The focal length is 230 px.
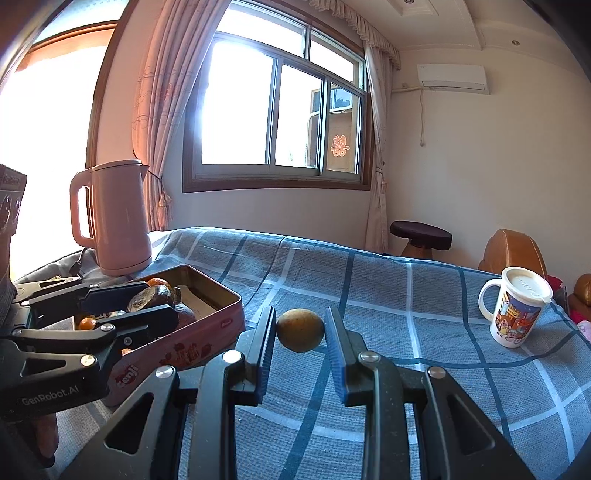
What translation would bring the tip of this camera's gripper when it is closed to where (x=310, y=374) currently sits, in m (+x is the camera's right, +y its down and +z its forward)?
(0.011, 0.085, 0.076)

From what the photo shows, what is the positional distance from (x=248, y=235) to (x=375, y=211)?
208.0 centimetres

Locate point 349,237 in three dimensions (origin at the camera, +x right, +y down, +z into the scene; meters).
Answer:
(0.510, -0.164, 2.221)

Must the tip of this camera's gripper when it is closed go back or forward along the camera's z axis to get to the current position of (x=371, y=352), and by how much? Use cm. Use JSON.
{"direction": "back", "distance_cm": 5.0}

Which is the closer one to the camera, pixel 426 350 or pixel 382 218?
pixel 426 350

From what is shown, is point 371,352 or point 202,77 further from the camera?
point 202,77

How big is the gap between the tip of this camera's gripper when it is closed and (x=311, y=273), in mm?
243

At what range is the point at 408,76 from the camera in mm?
1749

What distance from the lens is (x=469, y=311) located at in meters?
0.283

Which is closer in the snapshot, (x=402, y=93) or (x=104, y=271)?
(x=104, y=271)

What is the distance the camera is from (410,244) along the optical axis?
1.852 metres

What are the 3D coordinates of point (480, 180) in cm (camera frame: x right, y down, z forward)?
(176.4, -71.8, 158.3)

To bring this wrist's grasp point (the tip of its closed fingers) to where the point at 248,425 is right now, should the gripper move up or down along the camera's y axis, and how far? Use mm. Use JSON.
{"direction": "down", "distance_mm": 103}

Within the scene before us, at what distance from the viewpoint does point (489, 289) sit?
0.872 feet

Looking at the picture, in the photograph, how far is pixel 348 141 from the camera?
201.9 cm

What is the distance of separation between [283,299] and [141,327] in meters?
0.239

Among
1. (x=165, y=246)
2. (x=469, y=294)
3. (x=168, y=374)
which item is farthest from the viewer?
(x=165, y=246)

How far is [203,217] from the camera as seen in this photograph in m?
1.186

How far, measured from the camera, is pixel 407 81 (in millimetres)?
1789

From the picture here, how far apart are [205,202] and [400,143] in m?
2.122

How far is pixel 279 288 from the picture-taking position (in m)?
0.350

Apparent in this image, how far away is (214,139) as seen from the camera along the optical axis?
1165 mm

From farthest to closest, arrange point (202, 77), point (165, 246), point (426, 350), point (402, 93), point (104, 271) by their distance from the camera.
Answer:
point (402, 93) → point (202, 77) → point (165, 246) → point (104, 271) → point (426, 350)

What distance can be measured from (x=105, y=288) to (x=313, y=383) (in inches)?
7.76

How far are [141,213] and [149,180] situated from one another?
639 mm

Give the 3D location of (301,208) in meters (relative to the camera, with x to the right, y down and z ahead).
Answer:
(0.027, -0.349, 1.685)

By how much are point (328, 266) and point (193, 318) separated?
231 mm
